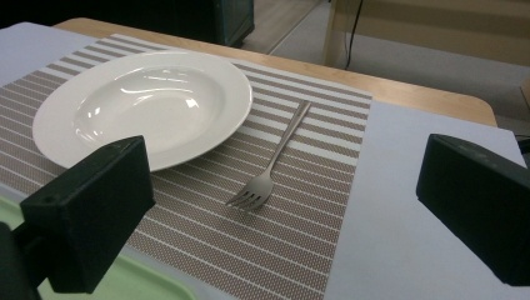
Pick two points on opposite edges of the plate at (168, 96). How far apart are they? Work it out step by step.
Physical span ≈ 20.6 cm
Edges: (33, 126), (251, 99)
Span in the image = sqrt((251 - 33)^2 + (126 - 99)^2) = 220 px
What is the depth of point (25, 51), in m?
0.424
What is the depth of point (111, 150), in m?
0.075
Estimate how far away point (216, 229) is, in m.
0.219
